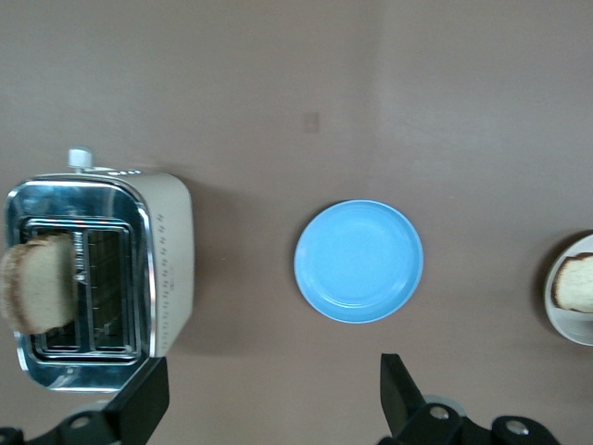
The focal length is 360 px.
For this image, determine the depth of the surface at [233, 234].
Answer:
56.2 centimetres
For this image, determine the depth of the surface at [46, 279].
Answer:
36.5 centimetres
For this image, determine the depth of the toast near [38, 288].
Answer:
35.6 centimetres
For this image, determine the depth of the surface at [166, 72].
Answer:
51.3 centimetres
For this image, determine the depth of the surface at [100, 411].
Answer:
11.4 centimetres
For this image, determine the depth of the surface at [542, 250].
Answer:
58.4 centimetres
